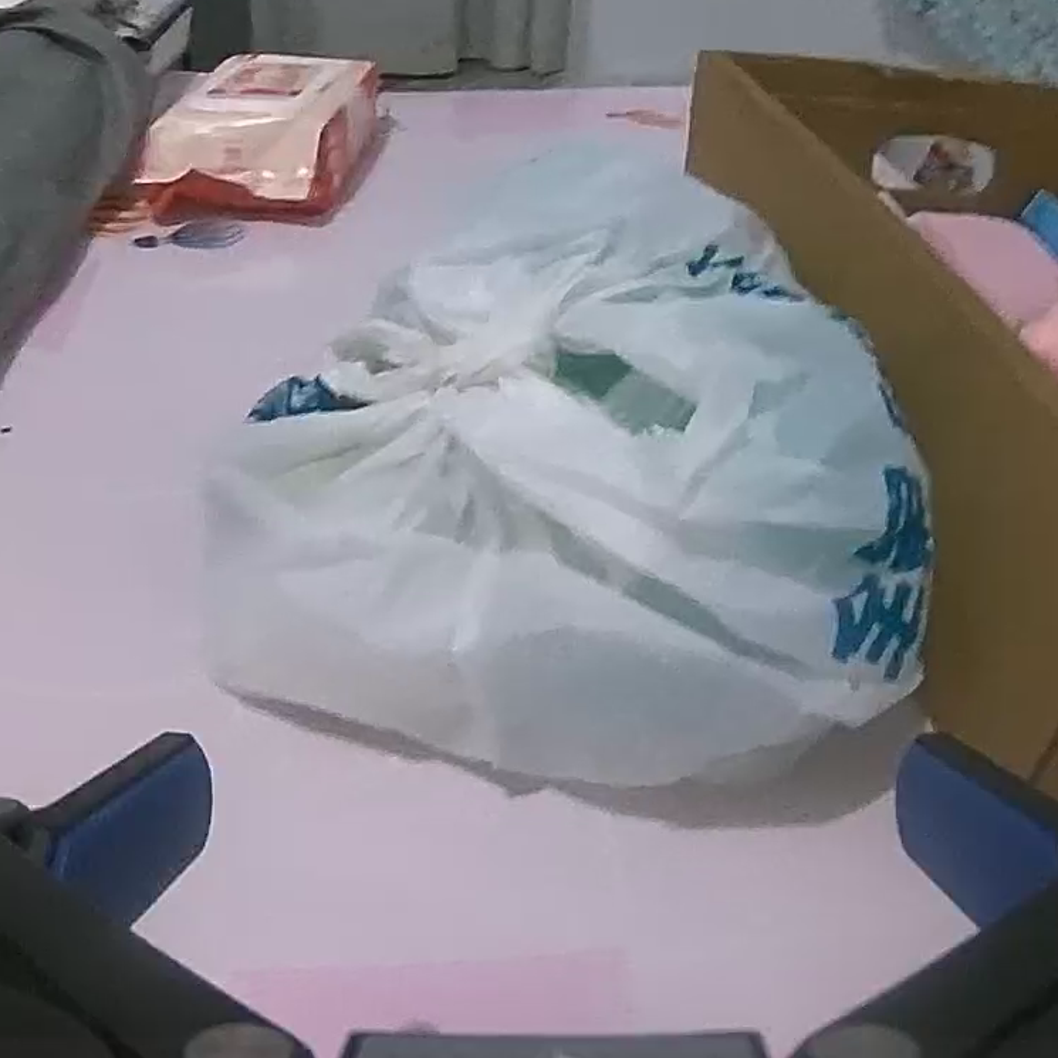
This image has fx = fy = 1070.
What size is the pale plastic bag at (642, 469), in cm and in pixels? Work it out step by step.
Real size ≈ 20.1 cm
Endpoints: (239, 428), (927, 499)
Size in pixels = √((927 − 239)² + (499 − 428)²) = 692 px
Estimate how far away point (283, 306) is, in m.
0.497
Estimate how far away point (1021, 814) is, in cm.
10.9
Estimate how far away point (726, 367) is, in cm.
27.7
